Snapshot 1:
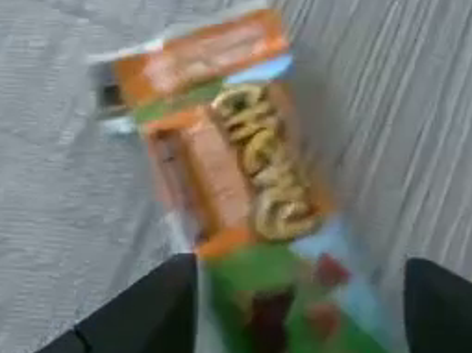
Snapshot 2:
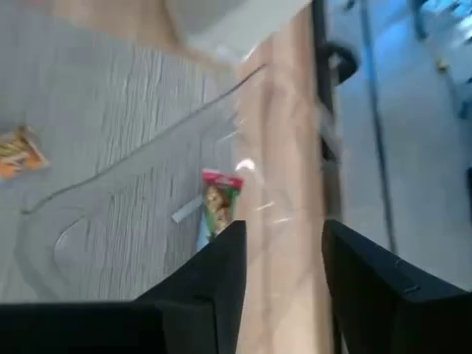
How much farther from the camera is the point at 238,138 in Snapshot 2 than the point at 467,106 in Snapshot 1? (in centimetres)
24.2
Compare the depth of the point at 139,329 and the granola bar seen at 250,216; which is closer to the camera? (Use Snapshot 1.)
point at 139,329
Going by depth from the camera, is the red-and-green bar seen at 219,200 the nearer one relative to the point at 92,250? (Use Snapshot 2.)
Nope
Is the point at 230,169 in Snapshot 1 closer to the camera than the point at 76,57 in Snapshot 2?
Yep
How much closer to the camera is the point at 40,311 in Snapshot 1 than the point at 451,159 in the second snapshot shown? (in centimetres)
216.0
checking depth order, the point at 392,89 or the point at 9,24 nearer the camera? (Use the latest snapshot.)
point at 9,24
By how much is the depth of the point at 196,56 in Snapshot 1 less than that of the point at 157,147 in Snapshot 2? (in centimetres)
20.2
